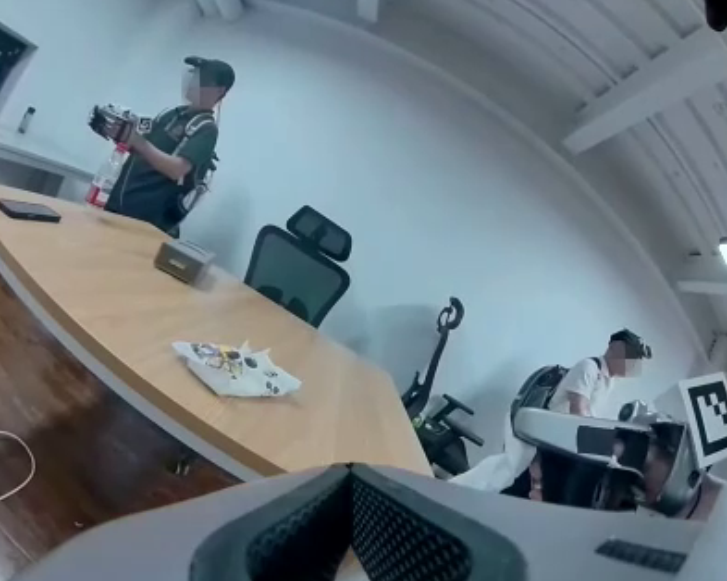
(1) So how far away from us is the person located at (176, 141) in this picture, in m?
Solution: 1.072 m
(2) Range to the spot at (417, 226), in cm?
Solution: 188.2 cm
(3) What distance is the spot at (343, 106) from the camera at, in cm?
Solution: 182.9 cm
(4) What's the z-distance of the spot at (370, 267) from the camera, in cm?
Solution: 186.9 cm
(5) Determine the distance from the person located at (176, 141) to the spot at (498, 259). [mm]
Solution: 2043 mm
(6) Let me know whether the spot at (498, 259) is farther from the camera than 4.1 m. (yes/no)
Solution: no
